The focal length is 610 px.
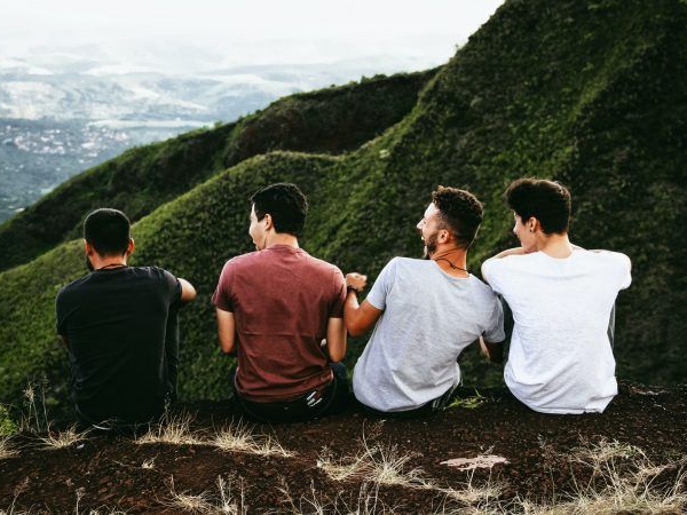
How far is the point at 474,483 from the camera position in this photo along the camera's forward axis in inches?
183

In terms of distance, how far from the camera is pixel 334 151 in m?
34.7

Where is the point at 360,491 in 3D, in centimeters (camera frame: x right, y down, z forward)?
(12, 172, 451)

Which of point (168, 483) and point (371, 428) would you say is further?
point (371, 428)

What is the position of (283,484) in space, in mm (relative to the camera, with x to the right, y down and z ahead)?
(-460, 1740, 4699)

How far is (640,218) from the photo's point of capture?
1372cm

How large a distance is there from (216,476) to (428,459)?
5.77ft

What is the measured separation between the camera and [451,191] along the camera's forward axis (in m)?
5.36

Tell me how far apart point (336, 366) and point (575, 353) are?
241 cm

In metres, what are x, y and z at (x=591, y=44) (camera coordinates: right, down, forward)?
(7.21, -6.21, 17.84)

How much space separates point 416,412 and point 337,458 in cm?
108

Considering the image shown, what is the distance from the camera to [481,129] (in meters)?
18.6

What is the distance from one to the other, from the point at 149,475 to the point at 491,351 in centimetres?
334

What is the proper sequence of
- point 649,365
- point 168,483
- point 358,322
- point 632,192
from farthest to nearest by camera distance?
point 632,192, point 649,365, point 358,322, point 168,483

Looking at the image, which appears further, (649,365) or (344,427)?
(649,365)

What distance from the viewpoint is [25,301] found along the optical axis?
81.2ft

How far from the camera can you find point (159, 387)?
19.9 ft

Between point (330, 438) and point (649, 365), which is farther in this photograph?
point (649, 365)

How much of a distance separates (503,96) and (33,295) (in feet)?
64.2

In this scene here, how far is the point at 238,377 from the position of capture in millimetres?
6211

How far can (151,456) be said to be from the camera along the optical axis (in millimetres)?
5383

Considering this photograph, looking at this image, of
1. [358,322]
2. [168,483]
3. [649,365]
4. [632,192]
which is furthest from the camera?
[632,192]

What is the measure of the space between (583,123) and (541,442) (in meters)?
12.7
